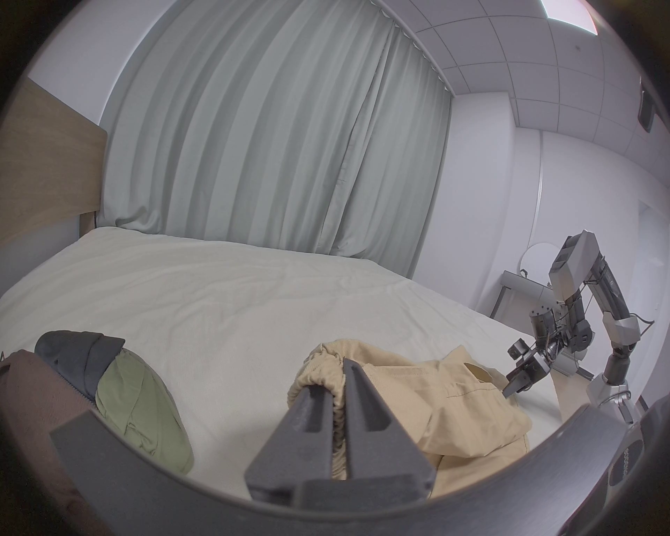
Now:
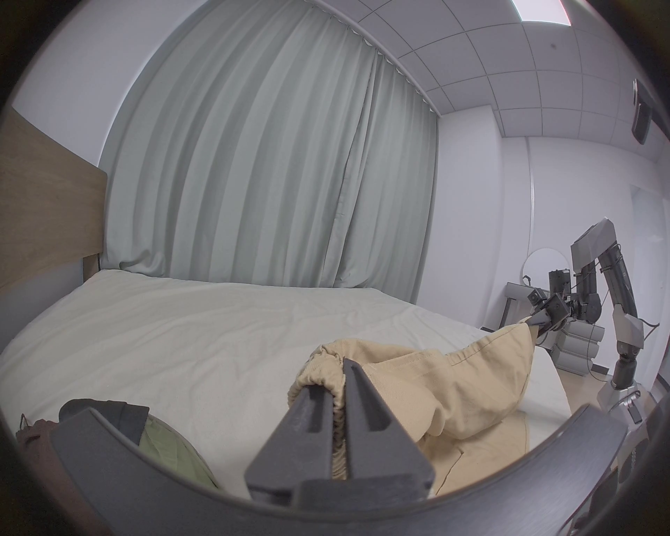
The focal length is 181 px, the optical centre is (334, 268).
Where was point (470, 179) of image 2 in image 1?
[479, 162]
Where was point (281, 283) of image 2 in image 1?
[277, 246]
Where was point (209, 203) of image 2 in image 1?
[209, 161]
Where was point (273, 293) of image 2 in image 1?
[268, 253]
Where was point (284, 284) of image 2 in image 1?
[281, 246]
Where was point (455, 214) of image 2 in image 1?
[460, 196]
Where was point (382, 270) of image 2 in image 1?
[381, 243]
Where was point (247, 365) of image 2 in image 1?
[233, 310]
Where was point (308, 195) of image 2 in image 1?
[310, 158]
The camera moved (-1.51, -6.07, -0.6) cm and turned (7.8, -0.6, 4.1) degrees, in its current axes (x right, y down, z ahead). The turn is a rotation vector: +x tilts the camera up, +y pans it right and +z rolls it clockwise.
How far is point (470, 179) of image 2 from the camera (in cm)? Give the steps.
Same point in image 1: (479, 162)
Lens distortion: too large to triangulate
Depth by eye ≈ 172.8 cm
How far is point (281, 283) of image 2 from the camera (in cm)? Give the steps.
Same point in image 1: (277, 246)
Lens distortion: small
With the camera's turn undone = (277, 246) rotated by (-7.8, 0.6, -4.1) degrees = (279, 275)
Parallax in y = 275 - 283 = -8 px, too small to triangulate
Depth by eye ≈ 116.9 cm
